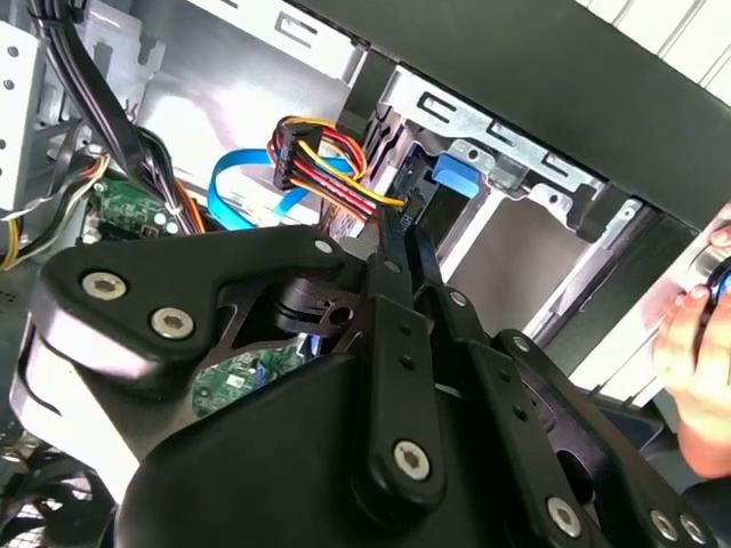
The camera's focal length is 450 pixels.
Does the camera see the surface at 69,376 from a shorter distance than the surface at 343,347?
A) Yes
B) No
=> A
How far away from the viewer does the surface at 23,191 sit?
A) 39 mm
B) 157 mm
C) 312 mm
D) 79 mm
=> B
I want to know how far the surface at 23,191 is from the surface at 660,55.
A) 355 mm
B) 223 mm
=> A
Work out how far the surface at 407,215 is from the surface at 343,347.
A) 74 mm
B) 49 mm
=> A
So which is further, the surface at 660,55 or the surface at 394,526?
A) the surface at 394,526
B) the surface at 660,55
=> B
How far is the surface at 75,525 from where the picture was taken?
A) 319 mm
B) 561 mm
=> A
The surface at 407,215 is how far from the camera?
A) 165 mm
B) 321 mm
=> A
